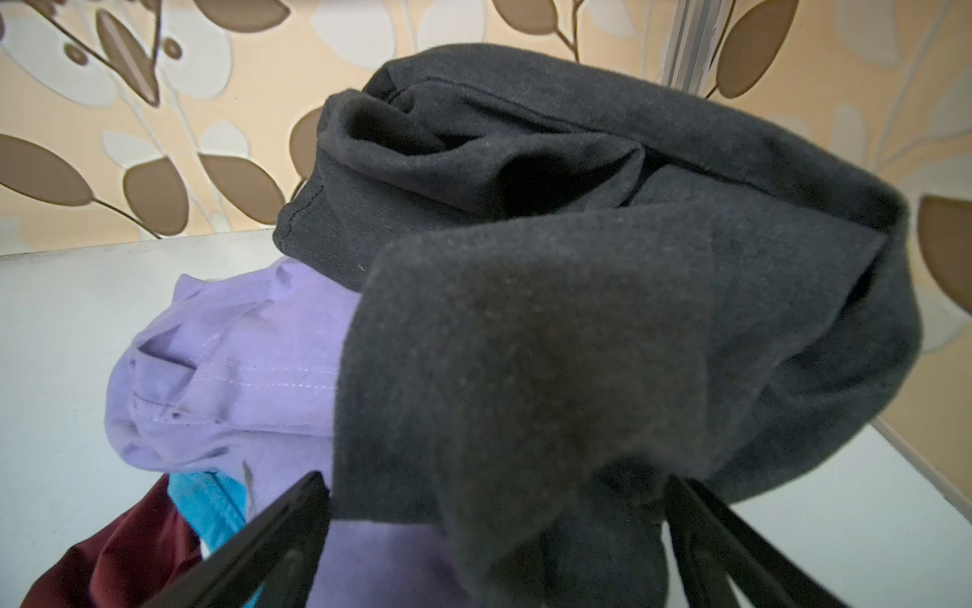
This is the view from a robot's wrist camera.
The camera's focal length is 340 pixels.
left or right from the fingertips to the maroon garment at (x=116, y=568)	left
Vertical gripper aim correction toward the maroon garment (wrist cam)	down
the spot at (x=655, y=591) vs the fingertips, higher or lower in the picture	lower
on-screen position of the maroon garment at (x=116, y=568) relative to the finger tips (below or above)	below
